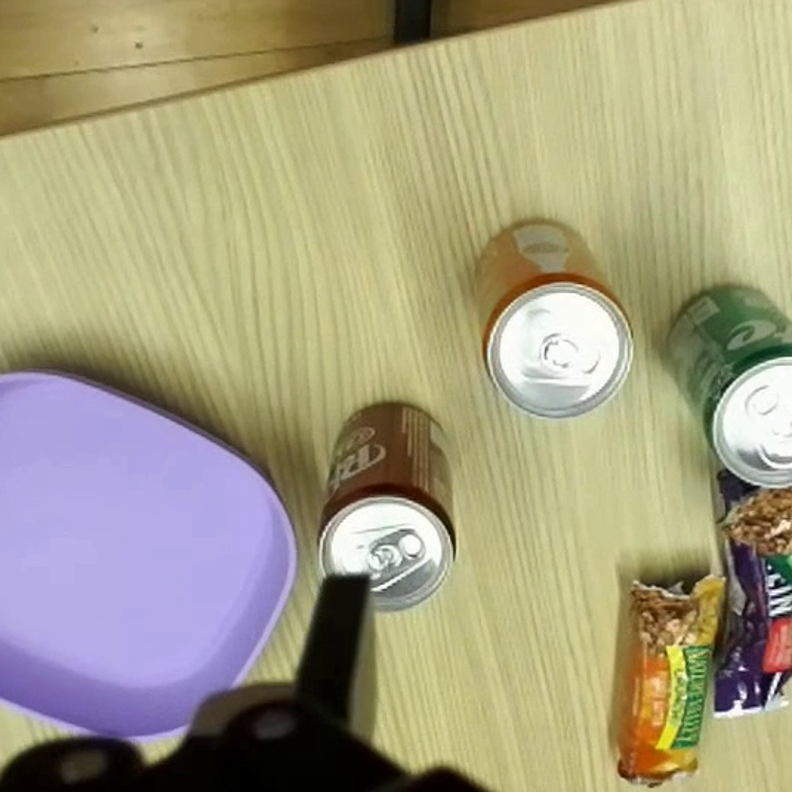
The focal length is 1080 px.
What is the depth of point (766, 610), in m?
0.537
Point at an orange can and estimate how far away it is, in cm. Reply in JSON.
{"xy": [554, 314], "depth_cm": 39.9}
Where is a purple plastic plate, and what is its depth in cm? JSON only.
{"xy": [88, 541], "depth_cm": 54.3}
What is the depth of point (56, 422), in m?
0.515
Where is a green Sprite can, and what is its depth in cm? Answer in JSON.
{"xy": [766, 388], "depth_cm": 41.2}
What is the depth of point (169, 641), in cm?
56.9
